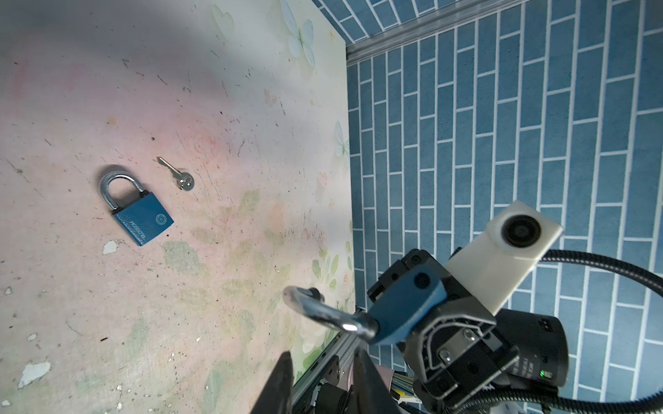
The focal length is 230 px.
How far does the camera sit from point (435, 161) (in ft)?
1.969

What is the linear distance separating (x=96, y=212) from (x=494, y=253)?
12.73 inches

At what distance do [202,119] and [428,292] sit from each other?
299 millimetres

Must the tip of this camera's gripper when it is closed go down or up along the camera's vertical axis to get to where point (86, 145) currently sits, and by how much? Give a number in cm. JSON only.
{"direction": "up", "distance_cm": 11.5}

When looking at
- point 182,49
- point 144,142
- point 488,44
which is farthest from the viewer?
point 488,44

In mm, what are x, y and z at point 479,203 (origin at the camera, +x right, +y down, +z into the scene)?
(381, -51, 564)

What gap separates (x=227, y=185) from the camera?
31.1cm

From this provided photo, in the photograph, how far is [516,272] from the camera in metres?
0.159

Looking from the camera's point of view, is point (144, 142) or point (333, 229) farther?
point (333, 229)

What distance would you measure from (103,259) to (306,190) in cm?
32.1

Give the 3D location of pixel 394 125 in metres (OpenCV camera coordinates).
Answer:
(0.199, -0.260, 0.641)

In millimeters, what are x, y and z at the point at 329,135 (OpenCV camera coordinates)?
(17, -200, 546)

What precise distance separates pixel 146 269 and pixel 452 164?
0.639m

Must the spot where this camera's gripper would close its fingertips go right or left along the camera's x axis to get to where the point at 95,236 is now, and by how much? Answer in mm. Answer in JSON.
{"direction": "left", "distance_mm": 195}

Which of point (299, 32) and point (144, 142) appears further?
point (299, 32)

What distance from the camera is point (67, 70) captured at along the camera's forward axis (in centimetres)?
18.5

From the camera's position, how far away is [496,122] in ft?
1.726

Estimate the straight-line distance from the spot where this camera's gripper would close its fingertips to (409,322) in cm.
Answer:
4.6

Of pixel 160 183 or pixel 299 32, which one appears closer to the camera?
pixel 160 183

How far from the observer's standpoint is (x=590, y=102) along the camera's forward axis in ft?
1.477

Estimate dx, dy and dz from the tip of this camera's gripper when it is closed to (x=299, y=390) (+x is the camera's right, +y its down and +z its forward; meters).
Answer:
(-0.043, 0.249, 0.362)

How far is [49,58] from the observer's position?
177 mm

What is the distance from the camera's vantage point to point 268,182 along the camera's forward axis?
0.375m

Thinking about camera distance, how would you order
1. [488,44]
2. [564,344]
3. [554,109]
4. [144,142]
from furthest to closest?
1. [488,44]
2. [554,109]
3. [144,142]
4. [564,344]

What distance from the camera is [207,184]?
0.287m

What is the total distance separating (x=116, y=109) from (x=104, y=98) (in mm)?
10

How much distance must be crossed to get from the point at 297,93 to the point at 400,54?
35.7cm
